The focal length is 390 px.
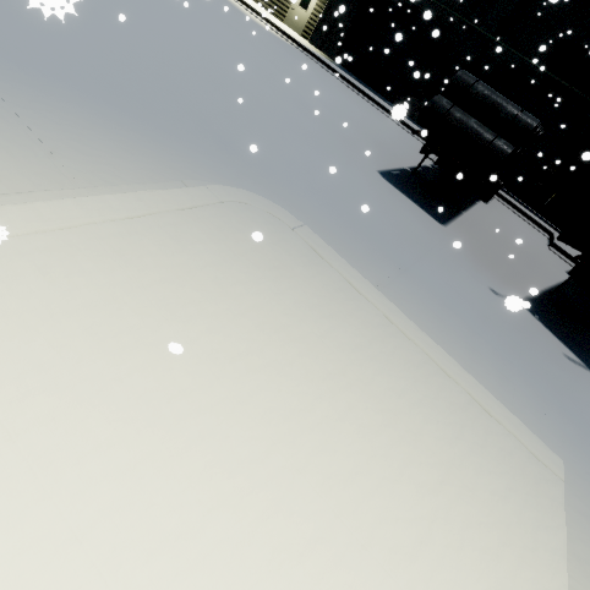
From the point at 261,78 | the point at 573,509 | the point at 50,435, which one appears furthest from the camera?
the point at 261,78

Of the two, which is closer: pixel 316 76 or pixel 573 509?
pixel 573 509

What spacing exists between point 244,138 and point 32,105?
3.62 metres

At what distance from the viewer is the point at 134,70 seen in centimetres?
713

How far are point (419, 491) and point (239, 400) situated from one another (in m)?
1.68

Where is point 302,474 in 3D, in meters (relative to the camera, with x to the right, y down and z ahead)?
(0.06, 1.27, 2.93)

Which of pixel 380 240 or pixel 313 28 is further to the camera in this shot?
pixel 313 28

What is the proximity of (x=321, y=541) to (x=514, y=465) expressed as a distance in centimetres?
261

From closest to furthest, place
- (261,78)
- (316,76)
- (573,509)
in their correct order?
1. (573,509)
2. (261,78)
3. (316,76)

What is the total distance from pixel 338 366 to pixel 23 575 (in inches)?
104

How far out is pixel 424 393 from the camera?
14.0 feet

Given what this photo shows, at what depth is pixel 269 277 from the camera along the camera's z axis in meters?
4.33

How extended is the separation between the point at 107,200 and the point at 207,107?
484cm

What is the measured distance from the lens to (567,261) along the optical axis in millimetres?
14838

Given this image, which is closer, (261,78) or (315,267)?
(315,267)

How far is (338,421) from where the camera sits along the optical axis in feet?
11.2

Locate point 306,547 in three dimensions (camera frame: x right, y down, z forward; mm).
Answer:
(77, 1575, 2613)

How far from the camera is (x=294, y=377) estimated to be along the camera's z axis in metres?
3.51

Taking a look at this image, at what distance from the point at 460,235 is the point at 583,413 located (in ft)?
16.9

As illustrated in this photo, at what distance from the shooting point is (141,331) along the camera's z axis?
3051 millimetres

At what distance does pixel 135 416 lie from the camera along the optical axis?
260cm

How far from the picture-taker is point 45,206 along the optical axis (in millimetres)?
3366

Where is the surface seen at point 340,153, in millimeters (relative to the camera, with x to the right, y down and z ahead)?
(1223, -3781, 10069)
